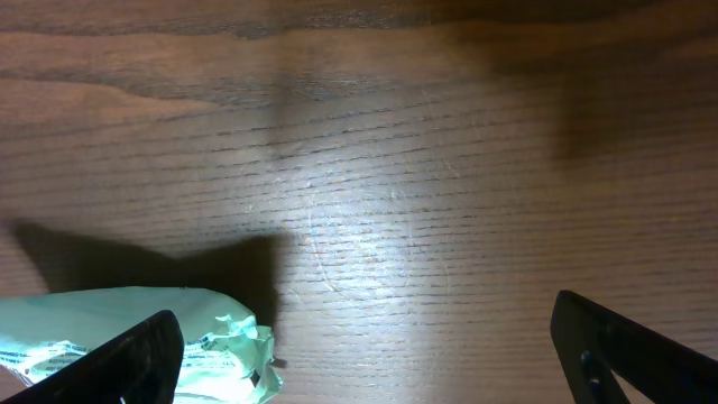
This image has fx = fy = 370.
From the lens, the surface at x=561, y=132 is about 11.9 cm away.
The surface at x=121, y=60 lies at roughly 11.9 cm from the camera.
The distance from the camera to the surface at x=38, y=222 is 15.3 cm.
The surface at x=490, y=338 is at a depth of 16.2 cm.
